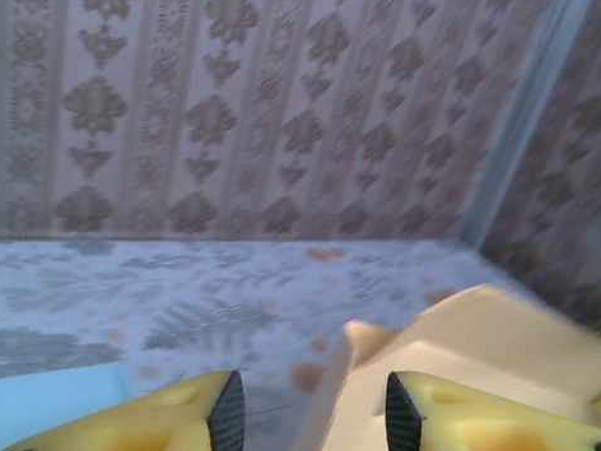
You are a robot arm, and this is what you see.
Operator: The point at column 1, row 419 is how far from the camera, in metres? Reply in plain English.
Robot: The estimated depth of the point at column 1, row 419 from the camera is 0.320 m.
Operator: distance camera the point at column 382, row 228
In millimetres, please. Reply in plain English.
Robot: From the viewpoint of this photo, the point at column 382, row 228 is 895 mm away.
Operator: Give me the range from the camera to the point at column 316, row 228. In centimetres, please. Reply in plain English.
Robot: Along the camera's viewing axis, the point at column 316, row 228 is 82.1 cm out.
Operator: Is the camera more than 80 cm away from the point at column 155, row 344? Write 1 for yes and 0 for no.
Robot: 0
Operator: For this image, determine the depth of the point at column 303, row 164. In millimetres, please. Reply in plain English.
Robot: The point at column 303, row 164 lies at roughly 749 mm from the camera.
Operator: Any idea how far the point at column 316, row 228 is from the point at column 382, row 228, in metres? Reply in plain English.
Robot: The point at column 316, row 228 and the point at column 382, row 228 sit about 0.143 m from each other.
